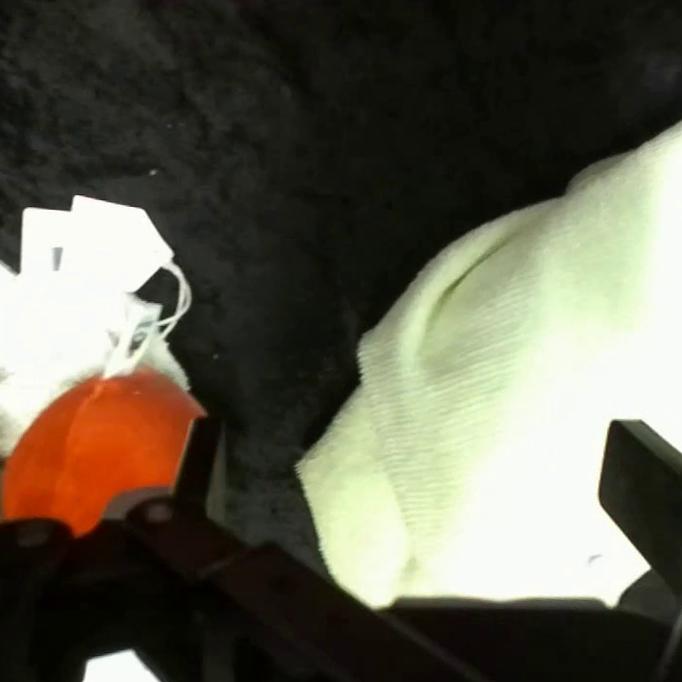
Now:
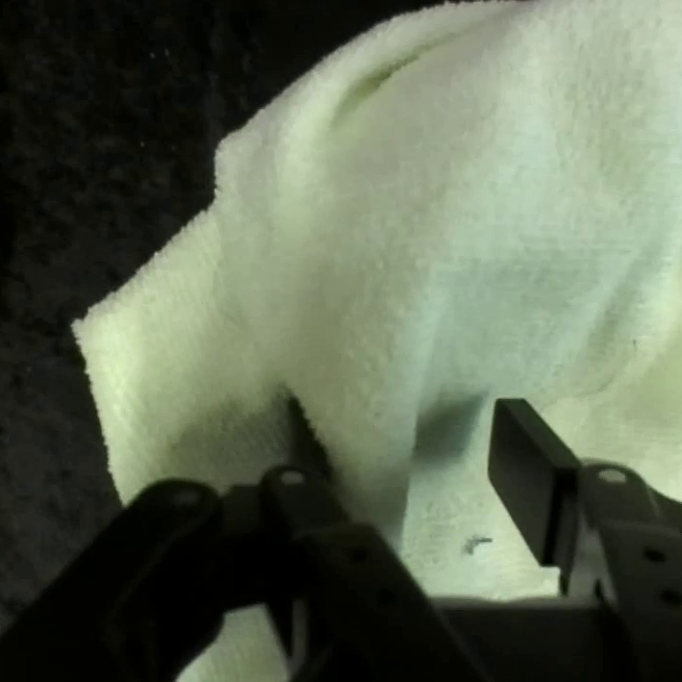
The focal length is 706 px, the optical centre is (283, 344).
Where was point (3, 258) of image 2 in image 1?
[247, 442]
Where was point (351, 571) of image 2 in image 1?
on the gripper
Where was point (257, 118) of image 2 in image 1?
[385, 338]
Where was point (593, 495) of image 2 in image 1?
on the gripper
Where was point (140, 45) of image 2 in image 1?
[294, 297]
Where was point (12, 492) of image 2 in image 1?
hidden
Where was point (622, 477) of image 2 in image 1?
on the gripper
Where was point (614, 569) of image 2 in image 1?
on the gripper
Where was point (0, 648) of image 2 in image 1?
on the gripper
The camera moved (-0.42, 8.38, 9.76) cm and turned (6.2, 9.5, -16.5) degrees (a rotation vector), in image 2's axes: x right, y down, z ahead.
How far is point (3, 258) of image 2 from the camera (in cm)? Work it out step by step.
Same point in image 1: (247, 442)
Lens distortion: small
Corrected for the turn = (247, 442) rotated by (-6.2, -9.5, 16.5) degrees = (88, 492)
Parallax in y = 492 - 258 = 234 px
Pixels from centre = 492 - 344 = 148 px
Depth = (focal length * move down - pixels from centre * move ahead) / parallax = (706 * 8.38 - 148 * 9.76) / 234 = (5916.28 - 1444.48) / 234 = 4471.8 / 234 = 19.1 cm
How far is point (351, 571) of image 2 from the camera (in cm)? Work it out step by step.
Same point in image 1: it moves with the camera, so can't triangulate
Depth by eye ~ 9.2 cm
